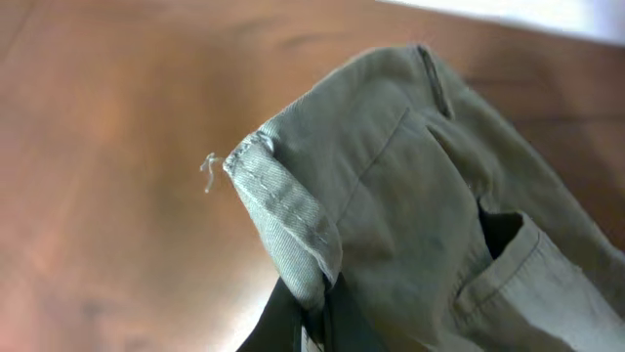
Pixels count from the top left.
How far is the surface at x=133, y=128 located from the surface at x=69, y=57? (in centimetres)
23.5 centimetres
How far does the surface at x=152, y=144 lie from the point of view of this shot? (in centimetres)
48.2 centimetres
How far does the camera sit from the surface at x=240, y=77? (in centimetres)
45.4 centimetres
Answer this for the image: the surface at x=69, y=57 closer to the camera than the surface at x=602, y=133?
Nope
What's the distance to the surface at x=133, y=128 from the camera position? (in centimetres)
50.1 centimetres
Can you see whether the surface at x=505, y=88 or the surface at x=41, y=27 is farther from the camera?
The surface at x=41, y=27
